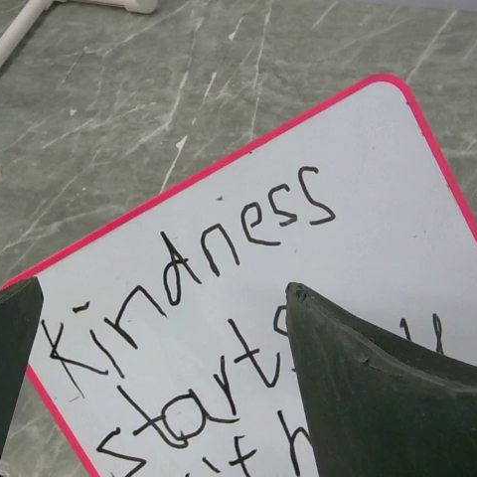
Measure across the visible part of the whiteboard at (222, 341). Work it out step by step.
Real size ≈ 34.8 cm
Opposite edges: (59, 422), (473, 218)
Size in pixels = √((473 - 59)² + (422 - 218)²) = 462 px
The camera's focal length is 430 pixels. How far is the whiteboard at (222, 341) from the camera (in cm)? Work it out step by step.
Depth = focal length · real size / size in pixels = 430 · 34.8 / 462 = 32.4 cm
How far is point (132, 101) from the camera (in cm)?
60.0
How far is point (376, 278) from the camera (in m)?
0.324
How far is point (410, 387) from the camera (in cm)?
6.9
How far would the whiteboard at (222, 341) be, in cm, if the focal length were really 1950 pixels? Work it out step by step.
Depth = focal length · real size / size in pixels = 1950 · 34.8 / 462 = 146.9 cm
